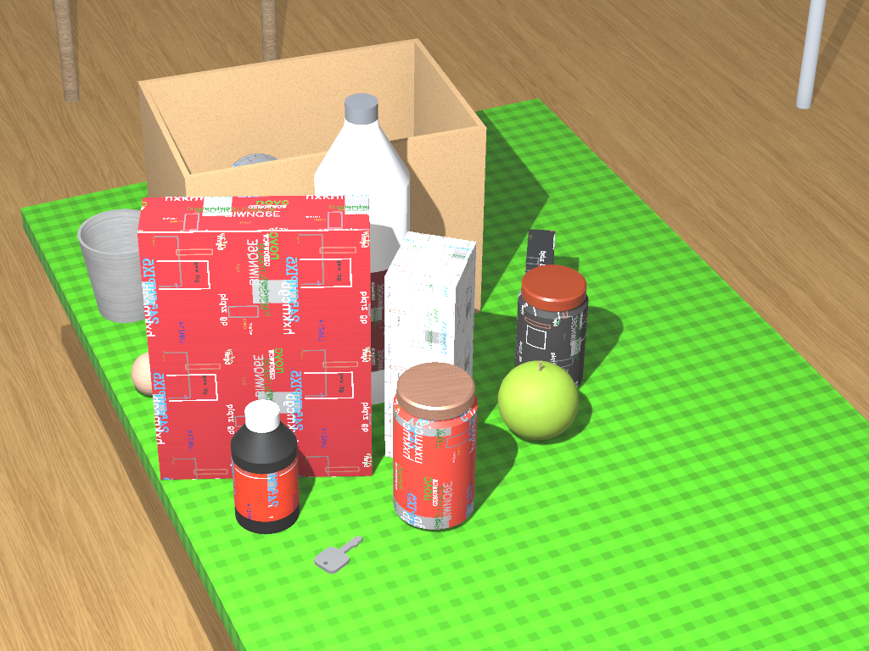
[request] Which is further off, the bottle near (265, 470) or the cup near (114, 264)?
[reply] cup
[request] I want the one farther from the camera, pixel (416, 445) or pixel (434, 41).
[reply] pixel (434, 41)
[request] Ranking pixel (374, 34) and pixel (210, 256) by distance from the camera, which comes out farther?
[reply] pixel (374, 34)
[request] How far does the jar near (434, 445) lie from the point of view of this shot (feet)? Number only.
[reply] 5.3
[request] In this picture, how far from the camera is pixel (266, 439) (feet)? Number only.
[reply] 5.3
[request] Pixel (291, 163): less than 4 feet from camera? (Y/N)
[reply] N.
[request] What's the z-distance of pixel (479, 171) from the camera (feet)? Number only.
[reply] 6.1
